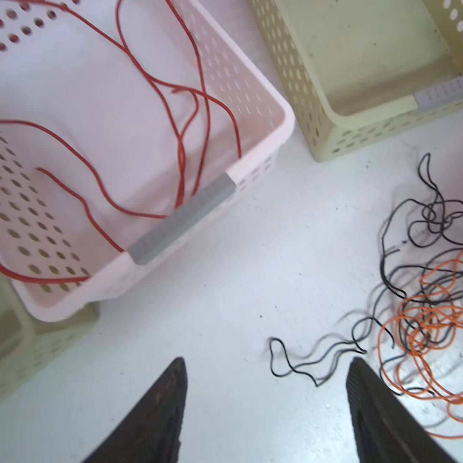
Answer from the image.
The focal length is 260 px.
How far away from the fingertips is the white basket at pixel 62,81 (inches)?
13.7 inches

pointing at the pale green basket at pixel 381,65: required horizontal and vertical move
Measure in inches.
Right 5.1 inches, then up 4.3 inches

Still short of the pale green basket at pixel 381,65 after the jaws advance 6 inches straight ahead? Yes or no?
Yes

